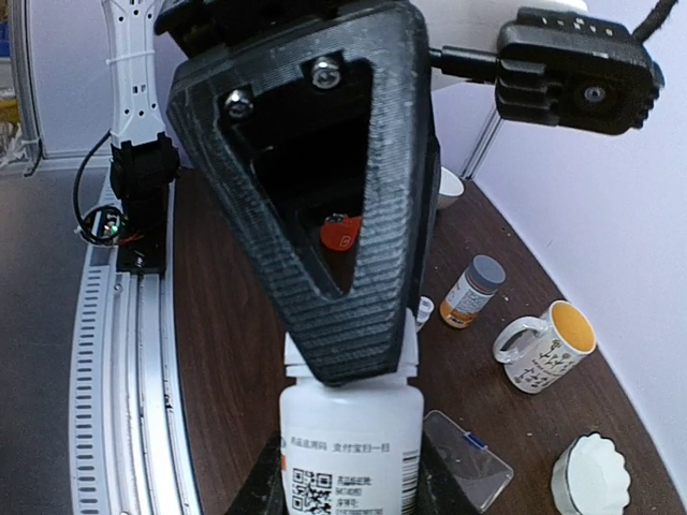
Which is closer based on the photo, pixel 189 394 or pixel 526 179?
pixel 189 394

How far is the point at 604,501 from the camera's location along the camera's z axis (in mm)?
335

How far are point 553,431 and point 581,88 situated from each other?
50.8cm

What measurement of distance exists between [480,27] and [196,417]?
389mm

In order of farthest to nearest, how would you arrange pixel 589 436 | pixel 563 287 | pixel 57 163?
1. pixel 563 287
2. pixel 57 163
3. pixel 589 436

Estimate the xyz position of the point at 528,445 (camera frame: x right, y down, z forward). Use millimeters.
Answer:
(242, 256, 402)

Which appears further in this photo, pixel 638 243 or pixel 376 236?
pixel 638 243

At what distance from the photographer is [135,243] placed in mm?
446

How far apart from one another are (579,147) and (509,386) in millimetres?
515

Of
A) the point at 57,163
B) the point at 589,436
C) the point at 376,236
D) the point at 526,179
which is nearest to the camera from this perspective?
the point at 376,236

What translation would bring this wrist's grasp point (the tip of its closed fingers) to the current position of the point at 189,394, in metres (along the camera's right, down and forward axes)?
(-0.171, 0.094, 0.252)

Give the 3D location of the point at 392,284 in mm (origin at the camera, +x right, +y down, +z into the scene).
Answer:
(7, 5, 60)

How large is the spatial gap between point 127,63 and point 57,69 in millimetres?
287

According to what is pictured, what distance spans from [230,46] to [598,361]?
0.735 metres

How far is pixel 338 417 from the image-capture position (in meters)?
0.062

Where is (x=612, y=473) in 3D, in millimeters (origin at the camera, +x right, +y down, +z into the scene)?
(376, 312, 359)

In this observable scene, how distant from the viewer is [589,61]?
7.5 cm

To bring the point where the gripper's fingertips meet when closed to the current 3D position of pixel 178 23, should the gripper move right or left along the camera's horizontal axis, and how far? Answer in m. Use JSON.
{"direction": "left", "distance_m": 0.046}

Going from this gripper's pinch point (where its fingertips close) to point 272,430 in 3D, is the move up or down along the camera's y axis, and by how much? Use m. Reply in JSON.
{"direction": "down", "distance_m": 0.129}

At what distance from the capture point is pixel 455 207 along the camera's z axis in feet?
2.526

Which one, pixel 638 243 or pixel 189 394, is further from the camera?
pixel 638 243

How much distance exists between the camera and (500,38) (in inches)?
3.38

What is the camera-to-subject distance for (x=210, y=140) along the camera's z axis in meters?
0.072

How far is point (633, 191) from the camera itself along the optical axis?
0.535 metres

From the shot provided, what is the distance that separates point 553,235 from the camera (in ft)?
2.347

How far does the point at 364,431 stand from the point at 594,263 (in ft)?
2.455

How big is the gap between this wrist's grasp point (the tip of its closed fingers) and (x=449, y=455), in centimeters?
32.8
